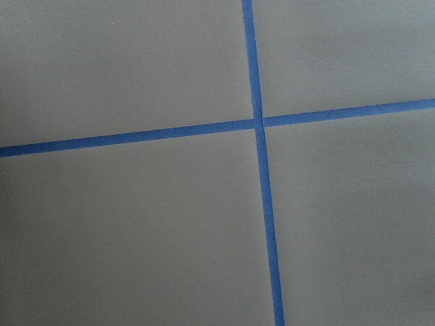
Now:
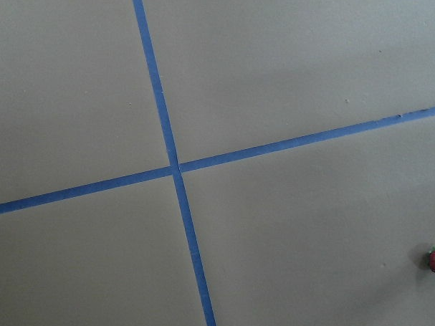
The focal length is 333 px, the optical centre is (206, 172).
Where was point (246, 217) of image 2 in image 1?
[326, 182]
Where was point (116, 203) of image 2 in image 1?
[194, 151]
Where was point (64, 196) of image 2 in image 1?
[143, 138]
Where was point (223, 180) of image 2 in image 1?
[307, 140]
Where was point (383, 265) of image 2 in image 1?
out of view
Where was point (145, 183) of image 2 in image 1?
[226, 134]
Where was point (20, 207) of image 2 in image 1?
[99, 144]
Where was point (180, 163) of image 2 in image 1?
[264, 117]
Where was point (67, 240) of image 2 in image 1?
[141, 182]
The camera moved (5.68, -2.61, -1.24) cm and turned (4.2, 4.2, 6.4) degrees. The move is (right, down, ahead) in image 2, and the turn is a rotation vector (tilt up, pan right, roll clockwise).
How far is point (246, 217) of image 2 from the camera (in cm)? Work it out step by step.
In image 1: (326, 182)
Lens distortion: small
With the camera's turn undone = (326, 182) rotated by (-4.2, -4.2, -6.4) degrees = (301, 194)
Parallax in x = 301 - 246 = 55 px
Pixels from centre = 301 - 206 = 95 px
Depth = (focal length * move right - pixels from centre * move ahead) / parallax = (333 * 5.68 - 95 * (-1.24)) / 55 = (1891.44 - (-117.8)) / 55 = 2009.24 / 55 = 36.5 cm
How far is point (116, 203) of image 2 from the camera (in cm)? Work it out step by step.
In image 1: (194, 151)
Lens distortion: small
With the camera's turn undone = (194, 151) rotated by (-4.2, -4.2, -6.4) degrees = (169, 178)
Parallax in x = 169 - 116 = 53 px
Pixels from centre = 169 - 206 = -37 px
Depth = (focal length * move right - pixels from centre * move ahead) / parallax = (333 * 5.68 - (-37) * (-1.24)) / 53 = (1891.44 - 45.88) / 53 = 1845.56 / 53 = 34.8 cm
